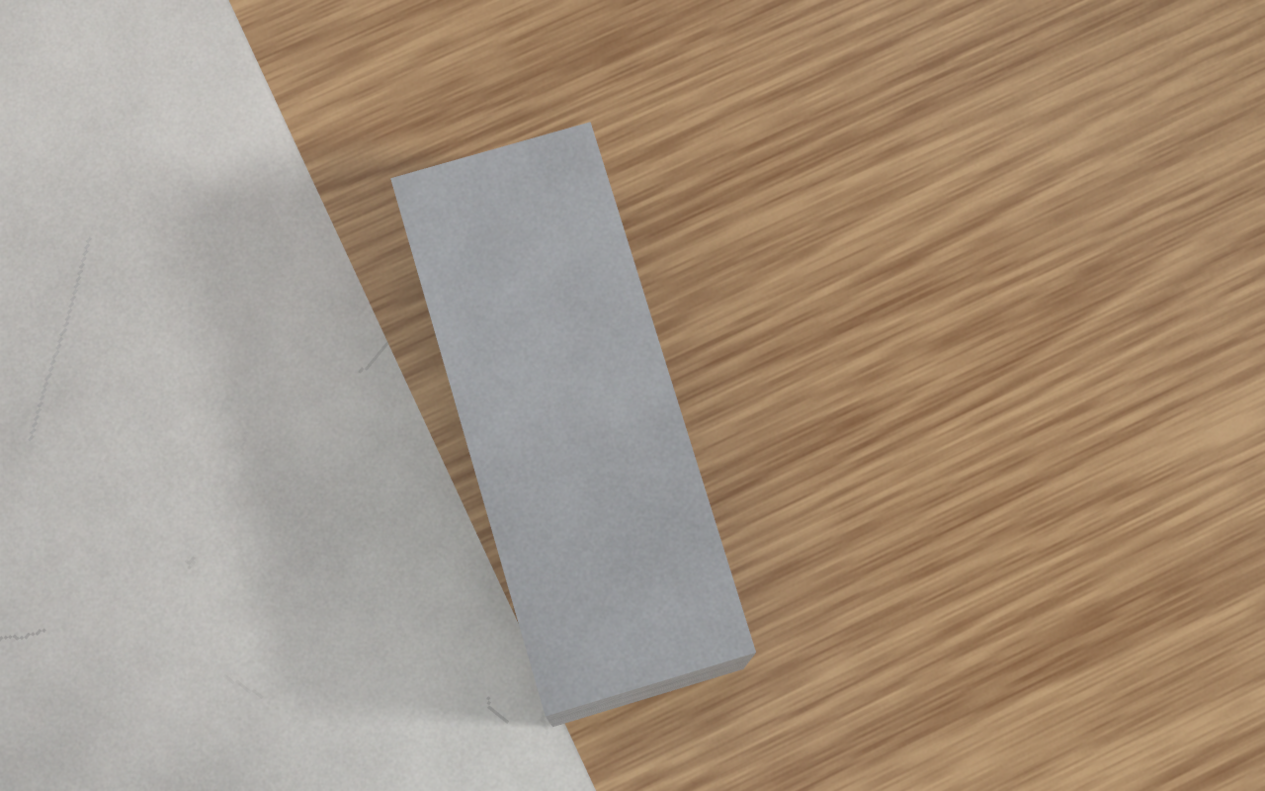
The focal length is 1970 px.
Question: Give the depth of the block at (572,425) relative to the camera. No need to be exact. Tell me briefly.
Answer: 36 centimetres.

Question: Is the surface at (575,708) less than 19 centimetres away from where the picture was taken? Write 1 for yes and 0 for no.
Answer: 0

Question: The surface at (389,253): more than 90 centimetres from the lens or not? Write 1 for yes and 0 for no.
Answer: 0

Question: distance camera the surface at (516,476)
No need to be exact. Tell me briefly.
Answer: 35 centimetres.

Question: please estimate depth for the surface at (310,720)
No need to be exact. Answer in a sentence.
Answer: The camera is 38 centimetres from the surface at (310,720).

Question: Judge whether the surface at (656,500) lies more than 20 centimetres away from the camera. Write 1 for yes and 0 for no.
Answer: 1

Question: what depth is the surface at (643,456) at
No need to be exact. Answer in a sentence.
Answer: It's about 35 centimetres away.

